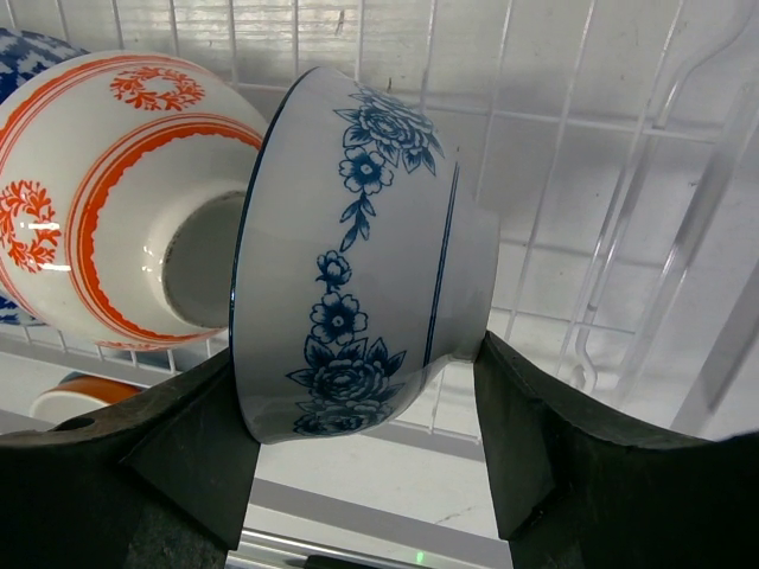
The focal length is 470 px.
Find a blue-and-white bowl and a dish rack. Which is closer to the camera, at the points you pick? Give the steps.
Blue-and-white bowl: pixel (364, 277), depth ≈ 10.2 cm
Dish rack: pixel (601, 117), depth ≈ 20.5 cm
Depths: 10.2 < 20.5
Answer: blue-and-white bowl
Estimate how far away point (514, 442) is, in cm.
9.7
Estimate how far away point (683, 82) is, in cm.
19.2
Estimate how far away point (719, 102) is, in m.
0.19
